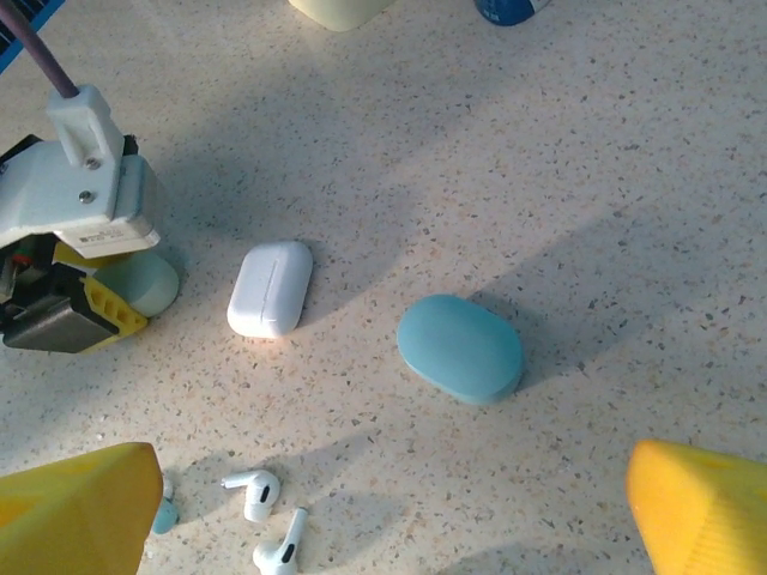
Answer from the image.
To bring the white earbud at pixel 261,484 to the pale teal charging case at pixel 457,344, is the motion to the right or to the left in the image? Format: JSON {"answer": "right"}
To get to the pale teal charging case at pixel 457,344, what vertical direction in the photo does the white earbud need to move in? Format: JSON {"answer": "up"}
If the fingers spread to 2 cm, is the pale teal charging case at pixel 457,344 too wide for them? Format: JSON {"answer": true}
